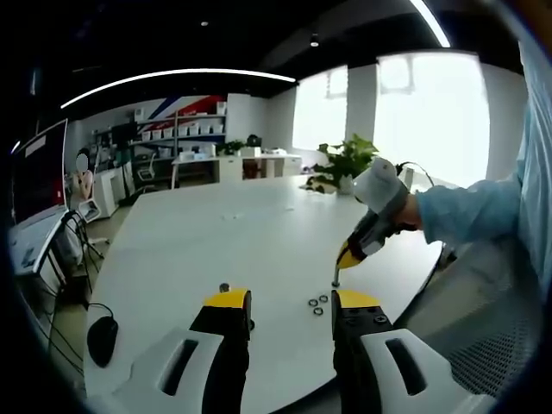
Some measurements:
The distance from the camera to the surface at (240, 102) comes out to 4.82 m.
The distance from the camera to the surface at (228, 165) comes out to 2.88 m.
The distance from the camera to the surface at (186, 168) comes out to 4.17 m.
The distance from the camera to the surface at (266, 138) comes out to 5.64 m.
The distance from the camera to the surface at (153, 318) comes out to 0.22 m.
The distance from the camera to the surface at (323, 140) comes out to 3.65 m.
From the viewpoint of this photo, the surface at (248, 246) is 0.49 m away.
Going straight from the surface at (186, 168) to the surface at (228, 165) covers 2.11 m.
